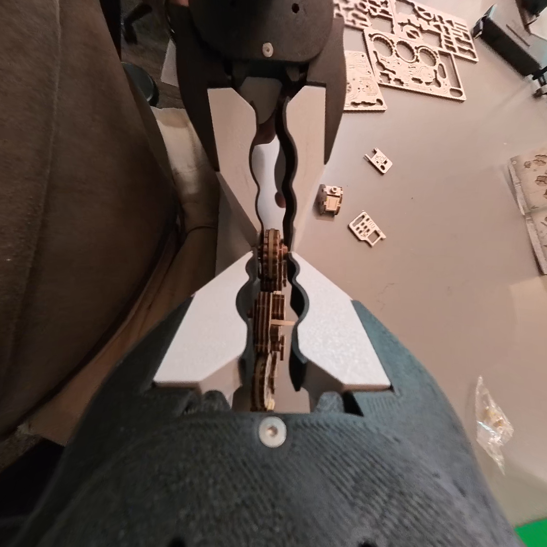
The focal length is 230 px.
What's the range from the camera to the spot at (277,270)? Looks like 14.9 centimeters.
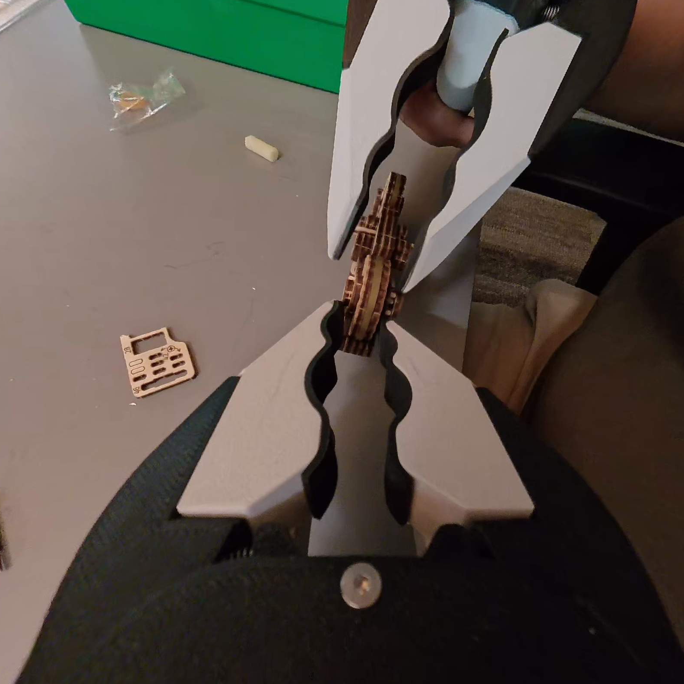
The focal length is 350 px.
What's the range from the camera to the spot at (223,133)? Looks like 28.3 centimeters.
